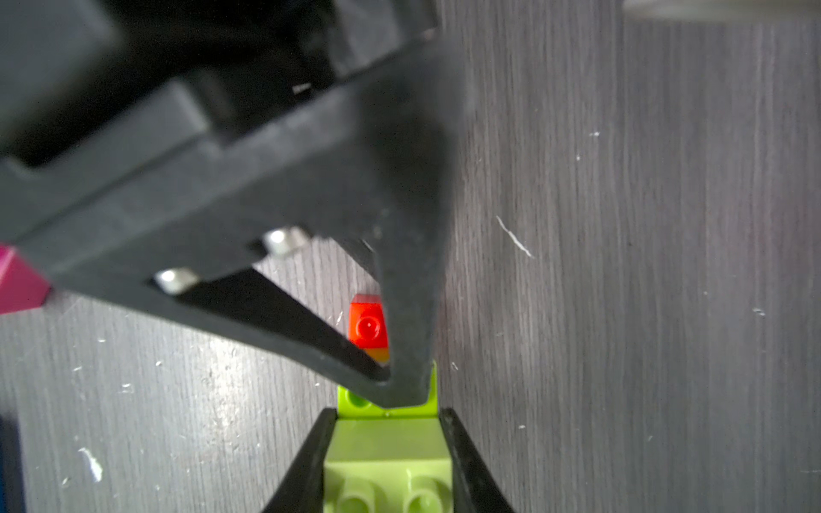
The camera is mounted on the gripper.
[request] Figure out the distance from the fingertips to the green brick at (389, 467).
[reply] about 0.9 inches
